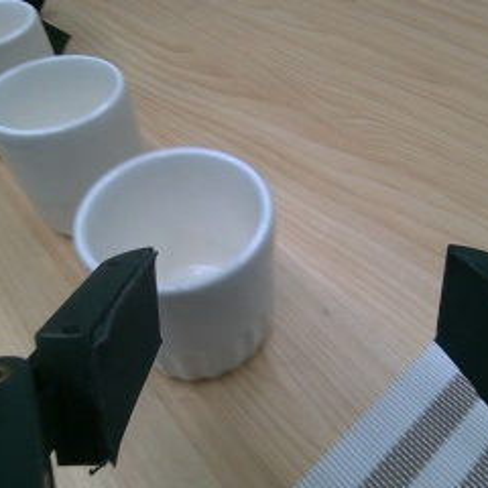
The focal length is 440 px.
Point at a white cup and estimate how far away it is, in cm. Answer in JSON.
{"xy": [181, 202], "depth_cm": 17.4}
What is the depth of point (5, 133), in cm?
17.1
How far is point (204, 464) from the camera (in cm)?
15.8
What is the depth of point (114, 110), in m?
0.184
